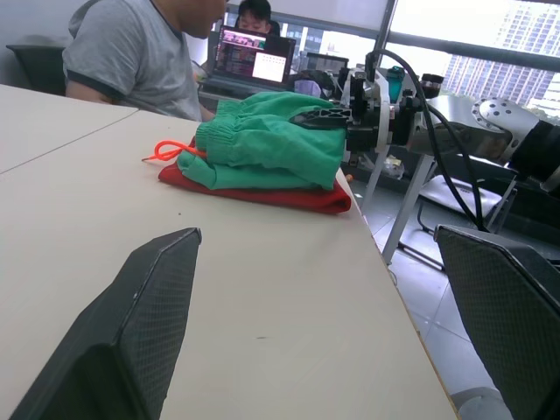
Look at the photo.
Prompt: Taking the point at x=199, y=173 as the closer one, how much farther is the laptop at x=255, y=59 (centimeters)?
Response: 97.2

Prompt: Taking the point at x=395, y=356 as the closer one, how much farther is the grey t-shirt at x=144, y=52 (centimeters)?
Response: 60.1

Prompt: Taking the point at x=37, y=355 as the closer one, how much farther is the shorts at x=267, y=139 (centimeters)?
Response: 20.8

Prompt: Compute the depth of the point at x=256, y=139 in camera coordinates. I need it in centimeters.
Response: 38.3

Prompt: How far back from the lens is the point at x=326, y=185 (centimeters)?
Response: 39.3

